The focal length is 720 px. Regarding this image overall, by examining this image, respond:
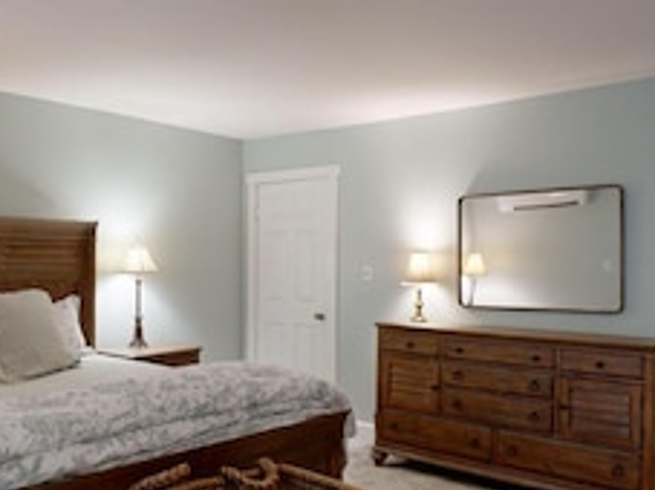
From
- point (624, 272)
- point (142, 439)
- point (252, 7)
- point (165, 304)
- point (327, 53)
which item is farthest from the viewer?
point (165, 304)

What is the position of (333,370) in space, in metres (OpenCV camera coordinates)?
(0.00, 0.95, 5.44)

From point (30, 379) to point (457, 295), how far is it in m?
2.78

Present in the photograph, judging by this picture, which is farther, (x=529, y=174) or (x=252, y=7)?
(x=529, y=174)

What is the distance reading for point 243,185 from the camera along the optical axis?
5964 millimetres

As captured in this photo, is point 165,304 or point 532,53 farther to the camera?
point 165,304

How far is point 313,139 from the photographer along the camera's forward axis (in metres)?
5.60

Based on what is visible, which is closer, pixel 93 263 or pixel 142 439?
pixel 142 439

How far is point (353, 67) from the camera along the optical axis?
389 centimetres

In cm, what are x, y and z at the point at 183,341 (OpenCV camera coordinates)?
(-114, 74, 541)

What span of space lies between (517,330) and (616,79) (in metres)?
1.52

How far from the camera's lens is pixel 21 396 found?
2.58m

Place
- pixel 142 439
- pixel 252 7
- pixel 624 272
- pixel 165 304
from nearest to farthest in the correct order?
1. pixel 142 439
2. pixel 252 7
3. pixel 624 272
4. pixel 165 304

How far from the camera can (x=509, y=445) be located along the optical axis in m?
4.12

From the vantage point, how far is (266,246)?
5.84 m

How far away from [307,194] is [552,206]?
73.8 inches

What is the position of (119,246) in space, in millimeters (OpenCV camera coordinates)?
(-1500, 14, 4976)

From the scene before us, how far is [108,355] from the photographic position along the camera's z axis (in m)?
4.09

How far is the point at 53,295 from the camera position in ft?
14.4

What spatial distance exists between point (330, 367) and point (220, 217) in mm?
1475

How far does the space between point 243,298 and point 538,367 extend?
2642mm

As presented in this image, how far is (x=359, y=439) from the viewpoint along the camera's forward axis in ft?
17.1

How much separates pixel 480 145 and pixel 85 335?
2838 millimetres
